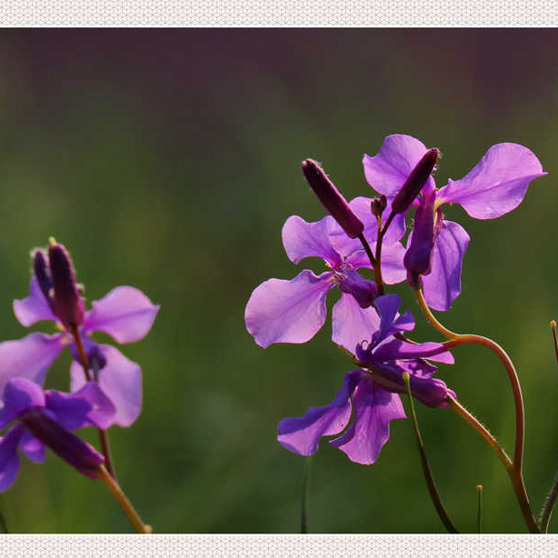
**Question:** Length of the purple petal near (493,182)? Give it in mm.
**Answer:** Roughly 20 millimetres.

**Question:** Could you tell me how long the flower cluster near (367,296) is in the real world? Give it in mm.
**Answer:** Roughly 60 millimetres.

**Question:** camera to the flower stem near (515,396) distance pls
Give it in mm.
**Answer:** Roughly 154 millimetres.

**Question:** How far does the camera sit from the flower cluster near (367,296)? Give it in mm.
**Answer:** Roughly 162 millimetres.

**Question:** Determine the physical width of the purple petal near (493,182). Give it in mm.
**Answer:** Roughly 11 millimetres.

